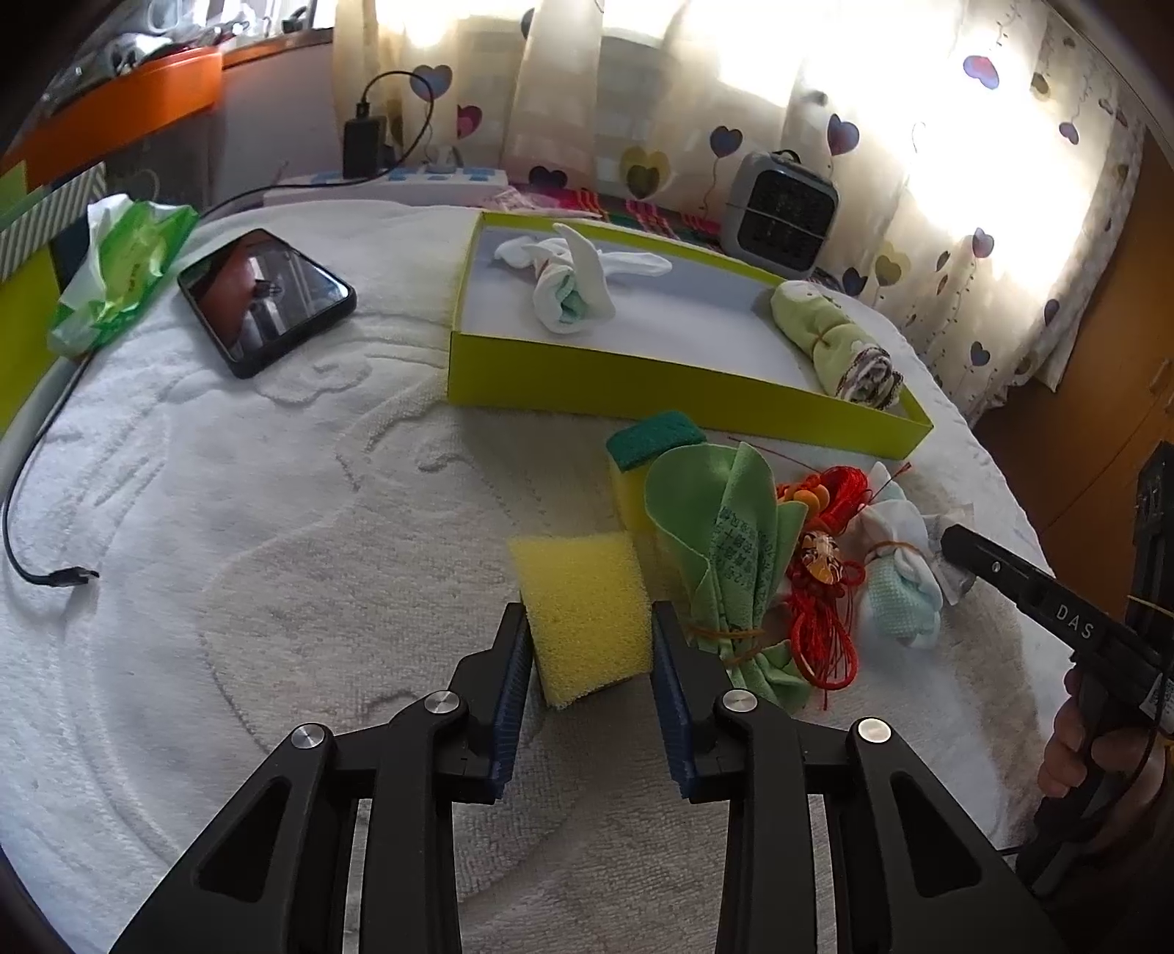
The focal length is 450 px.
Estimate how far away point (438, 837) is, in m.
0.048
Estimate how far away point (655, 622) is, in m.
0.107
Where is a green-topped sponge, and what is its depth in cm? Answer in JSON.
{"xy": [637, 445], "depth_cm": 13.6}
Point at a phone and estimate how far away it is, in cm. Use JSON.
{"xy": [258, 296], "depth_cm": 18.3}
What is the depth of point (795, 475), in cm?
20.6
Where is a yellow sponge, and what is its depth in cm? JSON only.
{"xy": [585, 597], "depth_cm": 10.9}
